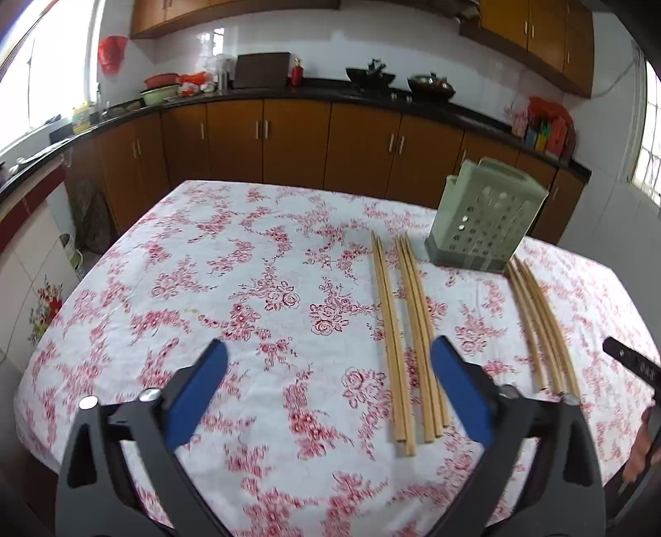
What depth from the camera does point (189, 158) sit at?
136.9 cm

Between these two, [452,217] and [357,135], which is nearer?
[452,217]

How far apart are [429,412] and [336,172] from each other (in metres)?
1.388

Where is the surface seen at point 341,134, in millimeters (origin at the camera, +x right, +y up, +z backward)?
(61, 716, -1238)

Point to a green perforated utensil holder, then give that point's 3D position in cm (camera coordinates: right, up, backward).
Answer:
(486, 219), at (18.6, 5.8, -25.9)

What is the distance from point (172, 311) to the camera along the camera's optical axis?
0.210 m

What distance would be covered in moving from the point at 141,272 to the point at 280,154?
1.282 m

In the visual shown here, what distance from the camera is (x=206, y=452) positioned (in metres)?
0.126

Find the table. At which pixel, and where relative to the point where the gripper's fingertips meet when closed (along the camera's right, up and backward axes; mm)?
[165, 289], offset (-171, 12, -96)

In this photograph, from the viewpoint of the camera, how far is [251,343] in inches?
7.90

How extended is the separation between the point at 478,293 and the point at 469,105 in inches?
74.86

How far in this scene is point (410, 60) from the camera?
4.177ft

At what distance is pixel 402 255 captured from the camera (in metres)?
0.308

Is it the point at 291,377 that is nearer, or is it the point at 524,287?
the point at 291,377

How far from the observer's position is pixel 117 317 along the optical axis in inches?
7.49

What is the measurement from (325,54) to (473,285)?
72.72 inches

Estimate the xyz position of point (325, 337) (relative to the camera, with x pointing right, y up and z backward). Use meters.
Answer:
(-0.003, -0.060, -0.215)

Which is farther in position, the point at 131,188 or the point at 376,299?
the point at 131,188

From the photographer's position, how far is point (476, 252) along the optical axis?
0.293m
